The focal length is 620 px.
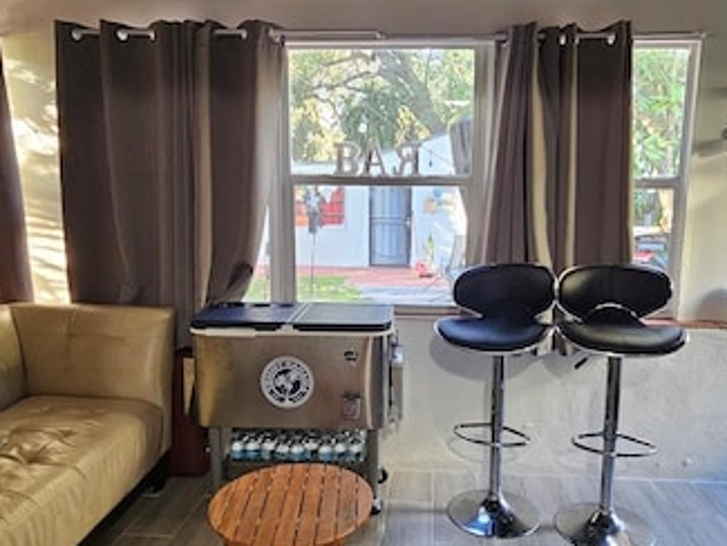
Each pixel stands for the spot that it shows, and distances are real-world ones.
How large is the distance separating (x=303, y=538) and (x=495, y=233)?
1.63 metres

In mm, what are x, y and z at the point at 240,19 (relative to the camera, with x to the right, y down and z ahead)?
(-561, -1170, 2948)

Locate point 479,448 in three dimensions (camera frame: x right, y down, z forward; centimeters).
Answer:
(58, 87, 302)

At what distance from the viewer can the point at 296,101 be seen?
3025mm

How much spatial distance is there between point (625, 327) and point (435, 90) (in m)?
1.40

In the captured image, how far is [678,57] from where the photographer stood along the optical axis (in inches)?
110

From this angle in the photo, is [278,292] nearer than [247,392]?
No

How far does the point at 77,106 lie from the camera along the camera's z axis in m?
2.91

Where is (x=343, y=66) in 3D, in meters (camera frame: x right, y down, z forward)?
(-0.09, -0.97, 2.97)

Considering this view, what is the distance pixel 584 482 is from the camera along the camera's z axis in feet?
9.39

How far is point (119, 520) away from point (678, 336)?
2.28 m

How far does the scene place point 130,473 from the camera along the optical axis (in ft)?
7.88

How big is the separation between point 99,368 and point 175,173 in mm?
916

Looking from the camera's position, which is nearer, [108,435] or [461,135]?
[108,435]

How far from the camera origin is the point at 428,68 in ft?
9.59

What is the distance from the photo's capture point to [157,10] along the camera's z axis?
2977 millimetres

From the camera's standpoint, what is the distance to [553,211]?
9.01 ft

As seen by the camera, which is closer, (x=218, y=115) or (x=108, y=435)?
(x=108, y=435)

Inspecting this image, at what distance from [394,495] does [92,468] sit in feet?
4.16

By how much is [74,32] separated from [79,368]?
148 cm

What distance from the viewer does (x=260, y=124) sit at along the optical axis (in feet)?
9.26
